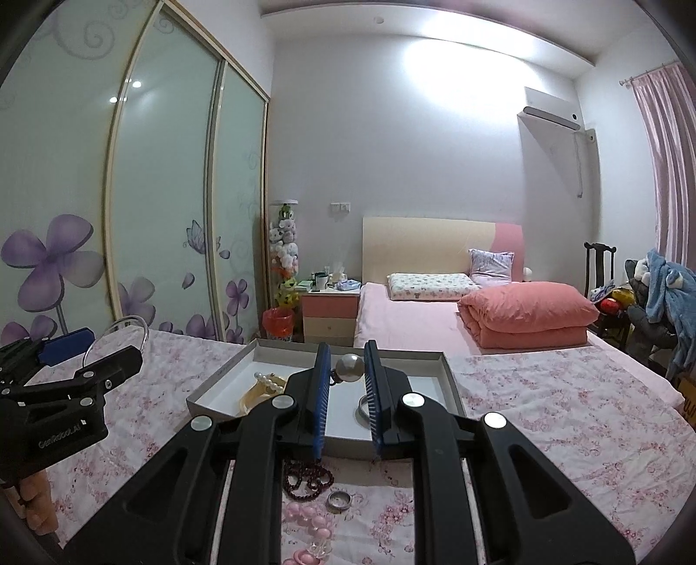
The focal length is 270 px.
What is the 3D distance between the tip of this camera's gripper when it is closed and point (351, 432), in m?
0.206

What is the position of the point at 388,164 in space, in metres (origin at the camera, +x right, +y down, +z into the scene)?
(0.351, -1.028, 2.161)

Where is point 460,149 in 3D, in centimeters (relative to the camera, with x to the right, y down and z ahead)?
(101.6, -119.8, 206.2)

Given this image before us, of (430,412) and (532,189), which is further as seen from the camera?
(532,189)

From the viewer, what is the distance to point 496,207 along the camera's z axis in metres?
2.122

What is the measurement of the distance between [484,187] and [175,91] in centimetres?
246.6

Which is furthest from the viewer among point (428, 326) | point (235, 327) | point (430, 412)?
point (235, 327)

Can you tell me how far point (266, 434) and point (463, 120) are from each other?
2710mm

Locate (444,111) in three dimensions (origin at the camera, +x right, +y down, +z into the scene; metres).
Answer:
(0.896, -1.584, 1.998)

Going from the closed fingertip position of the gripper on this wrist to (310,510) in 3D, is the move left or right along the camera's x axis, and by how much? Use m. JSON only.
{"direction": "left", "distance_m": 0.034}

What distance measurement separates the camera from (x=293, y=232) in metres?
2.187

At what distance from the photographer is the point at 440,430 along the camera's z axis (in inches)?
2.43

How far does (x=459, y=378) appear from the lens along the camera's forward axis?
0.384 m

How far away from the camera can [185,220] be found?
50.86 inches

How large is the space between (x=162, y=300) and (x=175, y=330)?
19.8 cm

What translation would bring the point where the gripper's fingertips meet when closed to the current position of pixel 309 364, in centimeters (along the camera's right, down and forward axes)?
(-6.4, 10.1, 30.4)

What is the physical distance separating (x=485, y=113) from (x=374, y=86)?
3.582ft

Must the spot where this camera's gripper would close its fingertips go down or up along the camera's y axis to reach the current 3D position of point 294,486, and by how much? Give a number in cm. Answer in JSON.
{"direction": "down", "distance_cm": 15.6}

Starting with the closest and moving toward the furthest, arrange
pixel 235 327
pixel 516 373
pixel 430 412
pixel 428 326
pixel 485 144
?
pixel 430 412
pixel 516 373
pixel 428 326
pixel 235 327
pixel 485 144

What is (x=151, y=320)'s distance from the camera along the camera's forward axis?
1.031m

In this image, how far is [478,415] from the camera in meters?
0.291

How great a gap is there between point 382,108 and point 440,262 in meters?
1.493

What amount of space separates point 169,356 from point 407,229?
204.7cm

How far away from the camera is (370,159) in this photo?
2.169 metres

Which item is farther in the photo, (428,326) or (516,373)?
(428,326)

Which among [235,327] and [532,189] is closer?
[235,327]

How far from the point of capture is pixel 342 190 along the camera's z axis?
7.365 feet
